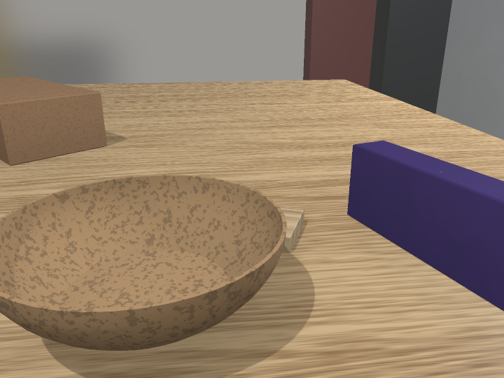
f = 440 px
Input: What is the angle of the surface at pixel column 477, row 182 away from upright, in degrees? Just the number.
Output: 90
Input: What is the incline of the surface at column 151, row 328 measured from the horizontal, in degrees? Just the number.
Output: 70
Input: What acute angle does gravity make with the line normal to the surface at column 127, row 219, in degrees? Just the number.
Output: 49
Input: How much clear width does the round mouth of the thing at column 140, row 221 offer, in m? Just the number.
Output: 0.112
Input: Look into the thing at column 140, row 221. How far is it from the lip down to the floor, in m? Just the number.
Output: 0.031
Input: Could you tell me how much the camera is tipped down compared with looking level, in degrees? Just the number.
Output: 21
